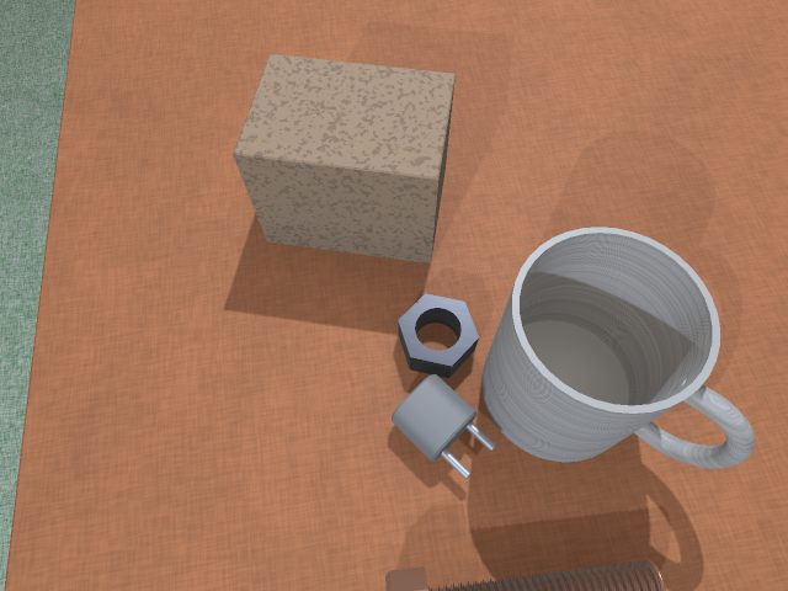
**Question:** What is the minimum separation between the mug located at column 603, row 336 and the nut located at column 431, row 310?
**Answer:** 0.7 cm

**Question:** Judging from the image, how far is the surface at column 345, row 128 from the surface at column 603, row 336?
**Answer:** 17.9 cm

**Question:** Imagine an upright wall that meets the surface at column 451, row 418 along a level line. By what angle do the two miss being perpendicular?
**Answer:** 1°

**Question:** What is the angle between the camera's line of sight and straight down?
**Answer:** 27°

